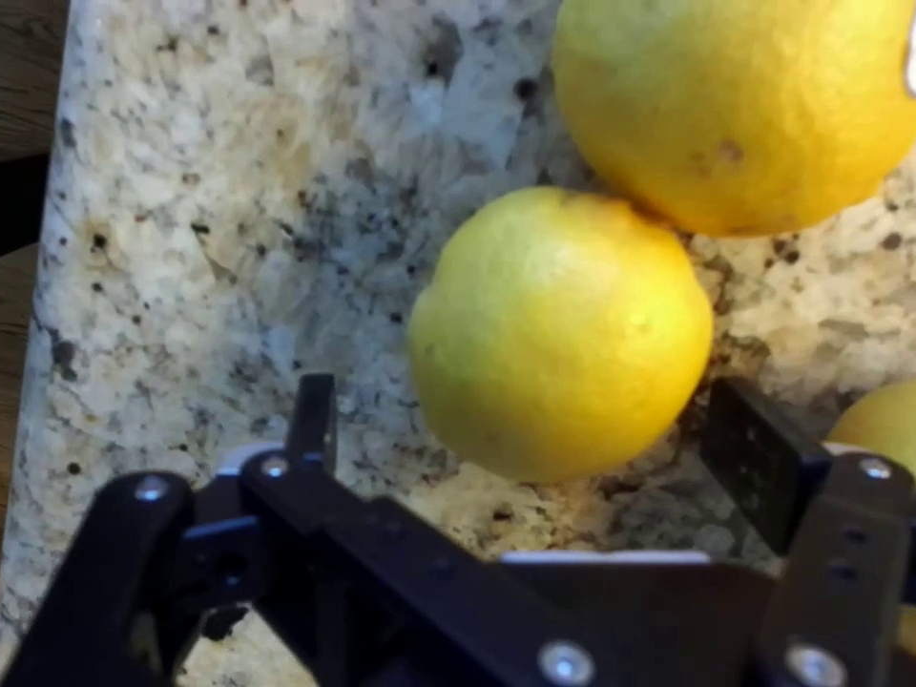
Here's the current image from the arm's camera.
Prompt: check: width of the yellow lemon at column 561, row 332 < 3.9 cm? Write 1 for yes and 0 for no.
Response: 0

